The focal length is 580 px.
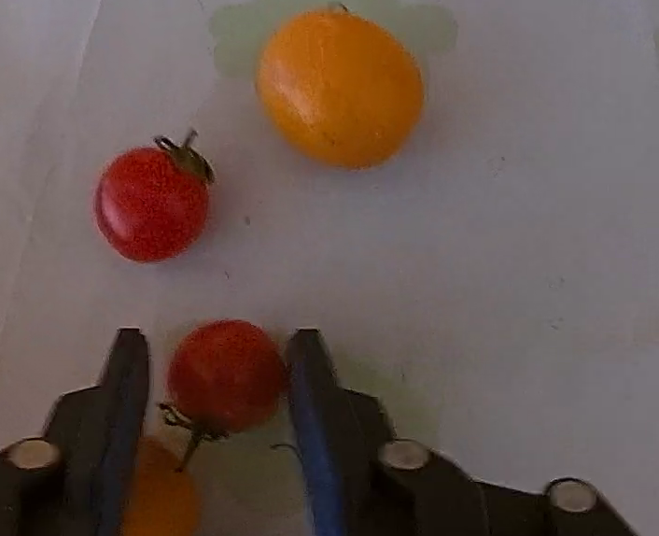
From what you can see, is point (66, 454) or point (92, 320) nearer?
point (66, 454)

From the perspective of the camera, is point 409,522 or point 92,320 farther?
point 92,320

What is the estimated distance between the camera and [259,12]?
0.148 m

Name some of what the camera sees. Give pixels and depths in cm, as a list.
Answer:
- yellow-orange fruit (339, 88): 11.6 cm
- cherry tomato (230, 373): 11.5 cm

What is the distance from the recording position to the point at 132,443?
9.0cm

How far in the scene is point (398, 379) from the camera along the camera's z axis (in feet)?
0.430

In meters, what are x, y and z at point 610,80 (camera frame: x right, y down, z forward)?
(0.076, -0.045, 0.132)

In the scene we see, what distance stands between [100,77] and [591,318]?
0.148 metres

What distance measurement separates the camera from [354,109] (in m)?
0.118

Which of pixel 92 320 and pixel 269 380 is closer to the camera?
pixel 269 380

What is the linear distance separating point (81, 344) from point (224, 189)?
0.184ft

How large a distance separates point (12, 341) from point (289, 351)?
8.4 centimetres

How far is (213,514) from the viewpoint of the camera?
5.17 inches

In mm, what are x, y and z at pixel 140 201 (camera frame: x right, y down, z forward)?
(-43, -15, 125)

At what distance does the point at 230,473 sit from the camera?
0.133 meters

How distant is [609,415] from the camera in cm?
12.3

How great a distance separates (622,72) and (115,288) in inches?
5.75

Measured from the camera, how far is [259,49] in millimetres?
146
